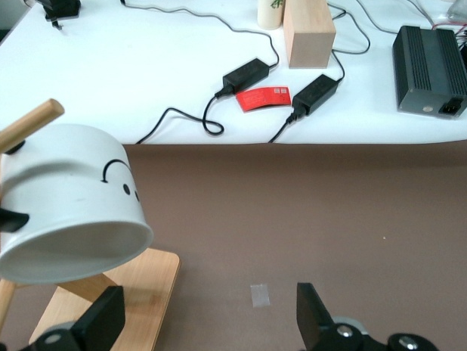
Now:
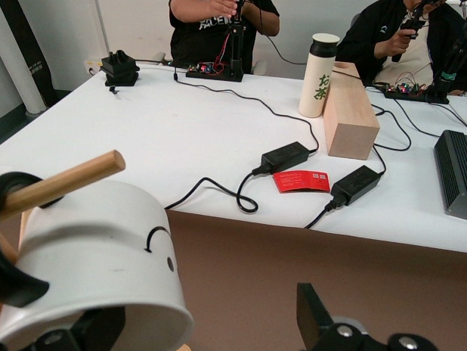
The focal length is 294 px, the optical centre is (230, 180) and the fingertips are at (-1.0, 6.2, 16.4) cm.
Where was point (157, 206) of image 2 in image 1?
[111, 142]
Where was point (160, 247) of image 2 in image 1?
[116, 177]
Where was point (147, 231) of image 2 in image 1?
[103, 164]
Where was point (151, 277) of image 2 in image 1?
[109, 201]
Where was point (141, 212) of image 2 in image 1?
[95, 149]
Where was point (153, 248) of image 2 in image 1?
[110, 178]
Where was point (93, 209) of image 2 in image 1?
[51, 150]
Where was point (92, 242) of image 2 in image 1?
[56, 178]
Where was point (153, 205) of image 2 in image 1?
[106, 141]
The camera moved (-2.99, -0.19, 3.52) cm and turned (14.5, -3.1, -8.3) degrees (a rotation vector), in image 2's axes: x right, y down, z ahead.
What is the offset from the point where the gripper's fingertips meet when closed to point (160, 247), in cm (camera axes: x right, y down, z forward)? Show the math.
In image 1: (116, 177)
Lens distortion: small
Without the rotation = (116, 177) rotated by (-14.5, 3.1, 8.3) degrees = (128, 236)
Disparity in x = 128 − 160 = -32 px
Pixels from centre = 128 − 230 = -102 px
Depth = (focal length × move right − pixels from centre × move ahead) ÷ disparity = (294 × (-2.99) − (-102) × 3.52) ÷ (-32) = (-879.06 − (-359.04)) ÷ (-32) = -520.02 ÷ (-32) = 16.3 cm
Right of the camera = (x − centre x) × depth ÷ focal length = (160 − 230) × 16.3 ÷ 294 = -3.9 cm
Down from the camera = (y − centre y) × depth ÷ focal length = (247 − 180) × 16.3 ÷ 294 = 3.7 cm
Offset = (right, down, depth) − fingertips = (-3.9, 3.7, 16.3) − (-1.0, 6.2, 16.4) = (-2.9, -2.5, -0.1) cm
If I closed now, would that point be between the fingertips? no
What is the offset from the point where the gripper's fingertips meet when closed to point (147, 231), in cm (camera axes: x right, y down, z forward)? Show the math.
In image 1: (103, 164)
Lens distortion: small
Without the rotation = (103, 164) rotated by (-14.5, 3.1, 8.3) degrees = (118, 221)
Disparity in x = 118 − 147 = -29 px
Pixels from centre = 118 − 230 = -112 px
Depth = (focal length × move right − pixels from centre × move ahead) ÷ disparity = (294 × (-2.99) − (-112) × 3.52) ÷ (-29) = (-879.06 − (-394.24)) ÷ (-29) = -484.82 ÷ (-29) = 16.7 cm
Right of the camera = (x − centre x) × depth ÷ focal length = (147 − 230) × 16.7 ÷ 294 = -4.7 cm
Down from the camera = (y − centre y) × depth ÷ focal length = (231 − 180) × 16.7 ÷ 294 = 2.9 cm
Offset = (right, down, depth) − fingertips = (-4.7, 2.9, 16.7) − (-1.0, 6.2, 16.4) = (-3.7, -3.3, 0.3) cm
If I closed now, would that point be between the fingertips? no
